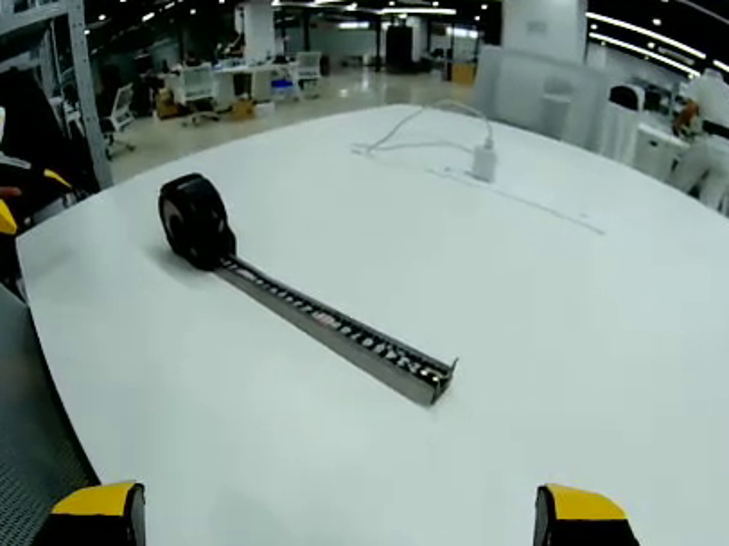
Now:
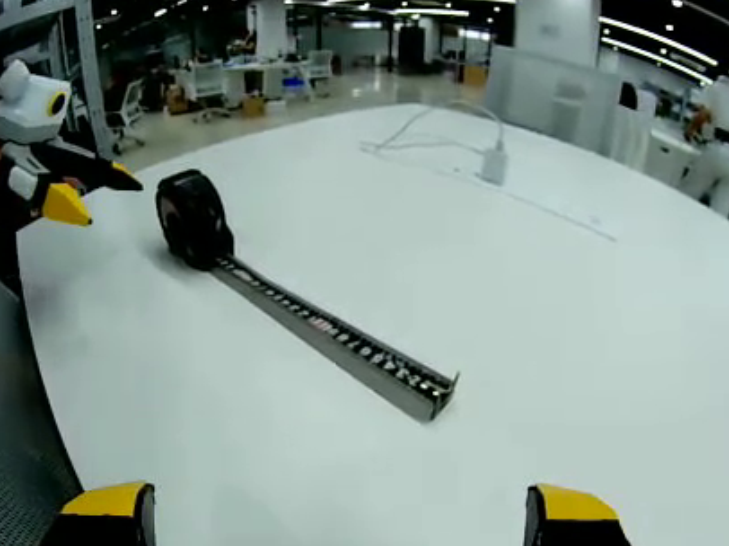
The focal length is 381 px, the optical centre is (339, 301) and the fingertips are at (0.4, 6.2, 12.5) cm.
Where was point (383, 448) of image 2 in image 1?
[383, 440]
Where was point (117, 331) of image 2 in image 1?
[122, 331]
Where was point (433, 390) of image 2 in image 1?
[433, 376]
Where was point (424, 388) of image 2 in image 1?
[424, 375]
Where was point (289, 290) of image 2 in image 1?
[292, 287]
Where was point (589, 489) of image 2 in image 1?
[598, 489]
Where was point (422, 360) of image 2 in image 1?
[421, 349]
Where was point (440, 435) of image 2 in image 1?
[441, 423]
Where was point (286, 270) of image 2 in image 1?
[288, 268]
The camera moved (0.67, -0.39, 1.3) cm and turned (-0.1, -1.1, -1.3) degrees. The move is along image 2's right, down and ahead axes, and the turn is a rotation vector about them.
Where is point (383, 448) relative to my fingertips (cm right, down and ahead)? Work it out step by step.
Same point in image 1: (383, 440)
Lens distortion: too large to triangulate
Depth by eye ≈ 19.4 cm
Right of the camera ≈ 2.4 cm
Down from the camera ≈ 7.9 cm
From the fingertips = (right, down, depth) − fingertips = (2.4, 7.9, 19.4) − (0.4, 6.2, 12.5) = (2.0, 1.7, 6.9) cm
Between the fingers? no
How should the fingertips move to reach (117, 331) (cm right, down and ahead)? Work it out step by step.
Same point in image 1: (122, 331)
Lens distortion: too large to triangulate
Depth by eye ≈ 26.2 cm
Right of the camera ≈ -17.3 cm
Down from the camera ≈ 2.4 cm
From the fingertips = (right, down, depth) − fingertips = (-17.3, 2.4, 26.2) − (0.4, 6.2, 12.5) = (-17.7, -3.8, 13.7) cm
Between the fingers? no
